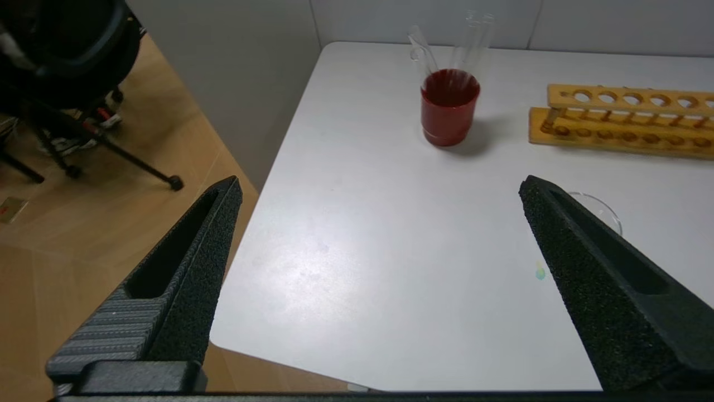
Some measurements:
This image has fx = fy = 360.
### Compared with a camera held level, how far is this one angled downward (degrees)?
58 deg.

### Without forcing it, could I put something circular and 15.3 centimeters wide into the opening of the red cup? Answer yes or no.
No.

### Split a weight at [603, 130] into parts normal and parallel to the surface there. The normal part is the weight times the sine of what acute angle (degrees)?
85 deg.

